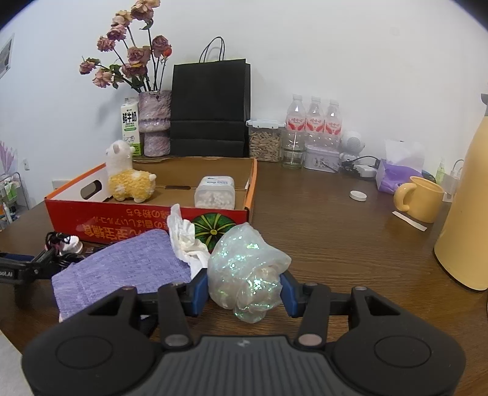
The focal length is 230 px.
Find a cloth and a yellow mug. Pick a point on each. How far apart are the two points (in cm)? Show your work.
Cloth: pixel (188, 249), depth: about 21.1 cm
Yellow mug: pixel (419, 198), depth: about 37.9 cm
Gap across the image: about 43.4 cm
Depth gap = 37.9 - 21.1 = 16.8 cm
Straight-line distance = sqrt(gap across the image^2 + depth gap^2) = sqrt(43.4^2 + 16.8^2) = 46.5 cm
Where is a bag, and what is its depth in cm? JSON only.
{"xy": [210, 100], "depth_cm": 63.0}
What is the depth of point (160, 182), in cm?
47.5
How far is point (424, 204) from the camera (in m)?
0.37
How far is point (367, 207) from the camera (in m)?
0.43
